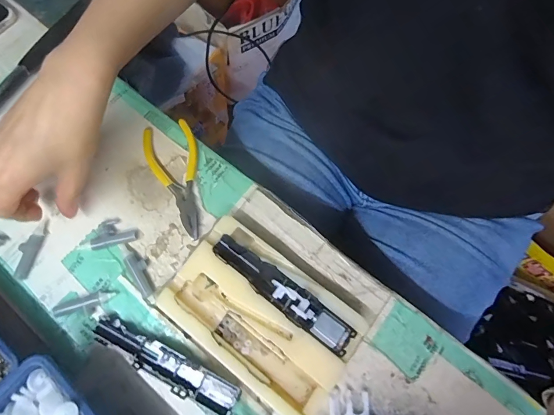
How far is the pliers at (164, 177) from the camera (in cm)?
32.7
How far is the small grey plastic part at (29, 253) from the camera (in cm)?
30.7
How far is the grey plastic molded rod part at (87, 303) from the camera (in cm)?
28.9
